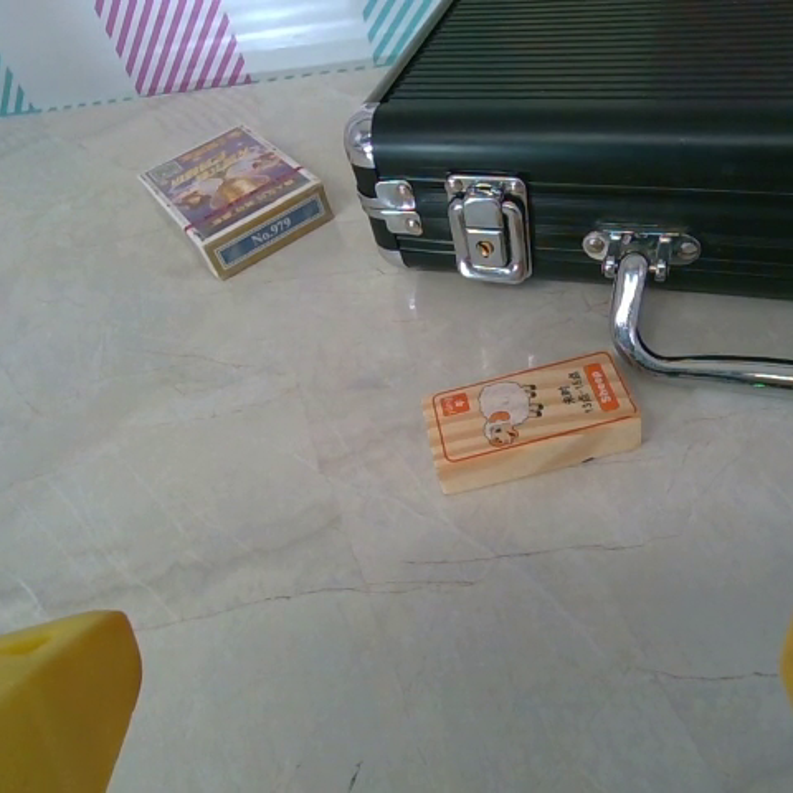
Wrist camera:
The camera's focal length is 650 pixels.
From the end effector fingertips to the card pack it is 0.248 m.
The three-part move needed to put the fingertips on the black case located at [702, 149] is 0.070 m right, 0.055 m up and 0.128 m forward.
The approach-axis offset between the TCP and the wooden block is 0.097 m.
